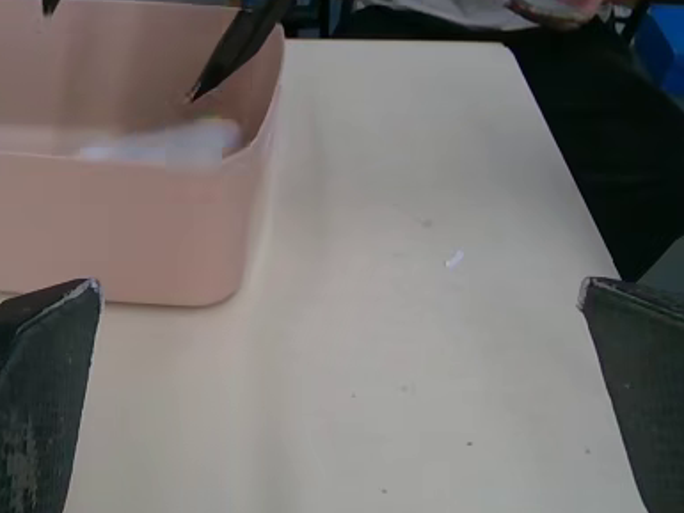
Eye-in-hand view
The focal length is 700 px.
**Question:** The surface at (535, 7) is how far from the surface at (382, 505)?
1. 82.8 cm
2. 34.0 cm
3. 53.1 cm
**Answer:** 1

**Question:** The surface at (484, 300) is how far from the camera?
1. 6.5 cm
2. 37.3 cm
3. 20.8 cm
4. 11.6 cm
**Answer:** 2

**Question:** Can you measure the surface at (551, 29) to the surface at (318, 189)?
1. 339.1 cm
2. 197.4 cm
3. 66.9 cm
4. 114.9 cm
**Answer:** 3

